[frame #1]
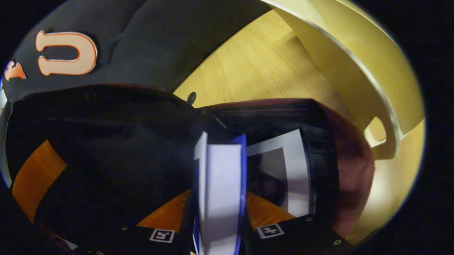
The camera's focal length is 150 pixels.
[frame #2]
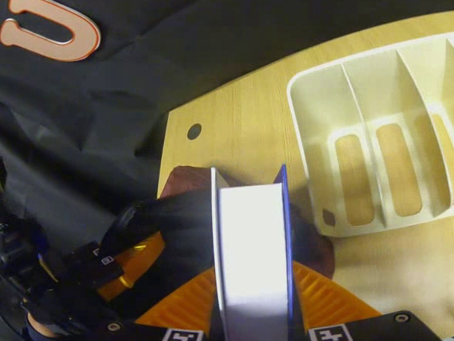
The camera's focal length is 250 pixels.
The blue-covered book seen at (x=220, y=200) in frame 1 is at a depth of 9.9 cm.
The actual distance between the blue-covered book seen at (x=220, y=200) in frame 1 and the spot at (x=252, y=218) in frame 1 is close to 3.0 cm.
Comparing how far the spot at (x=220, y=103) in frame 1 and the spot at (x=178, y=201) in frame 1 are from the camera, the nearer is the spot at (x=178, y=201) in frame 1.
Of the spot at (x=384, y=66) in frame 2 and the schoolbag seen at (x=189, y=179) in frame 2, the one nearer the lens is the spot at (x=384, y=66) in frame 2.
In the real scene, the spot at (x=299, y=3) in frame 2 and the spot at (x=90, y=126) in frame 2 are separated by 74.1 cm, point to point.
